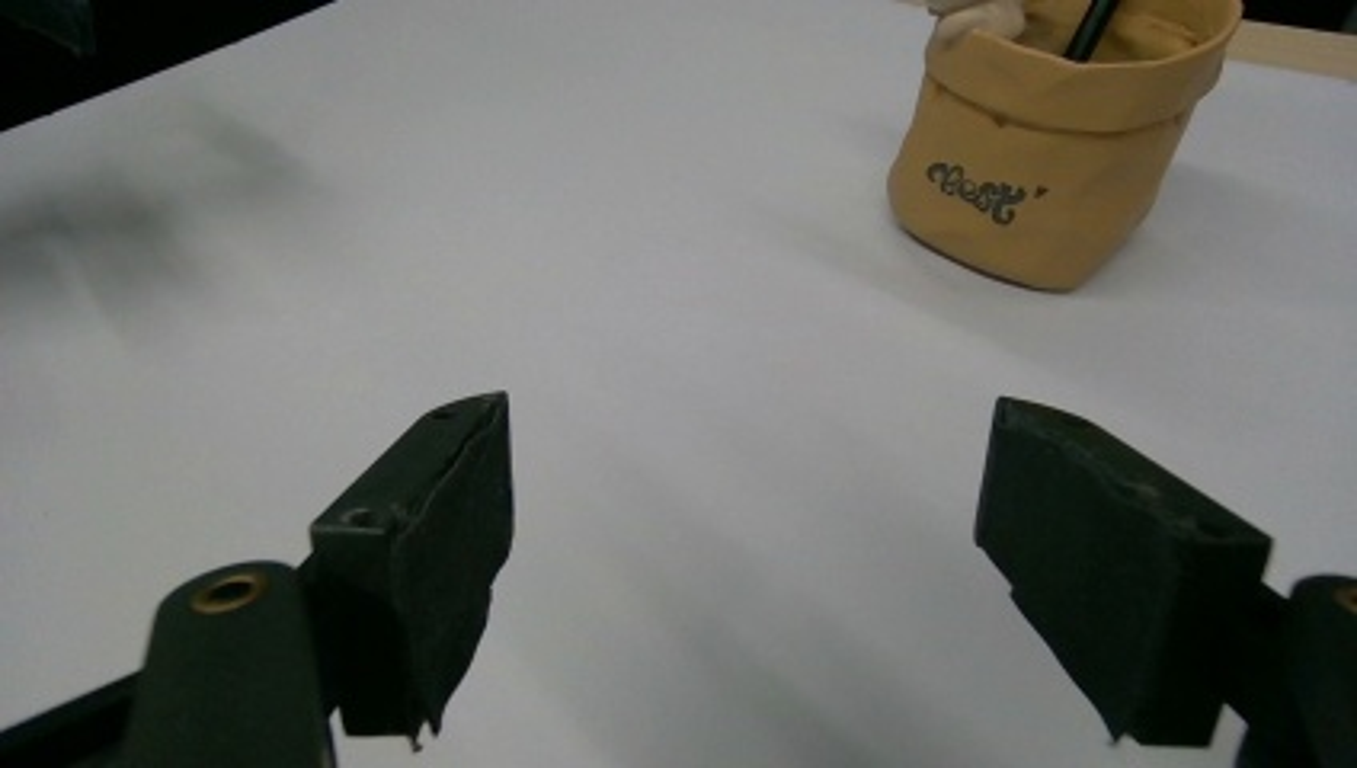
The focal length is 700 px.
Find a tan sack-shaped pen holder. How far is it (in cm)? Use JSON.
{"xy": [1044, 136], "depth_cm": 19.3}
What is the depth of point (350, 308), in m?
0.277
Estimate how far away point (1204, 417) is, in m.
0.190
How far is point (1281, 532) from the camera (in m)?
0.166
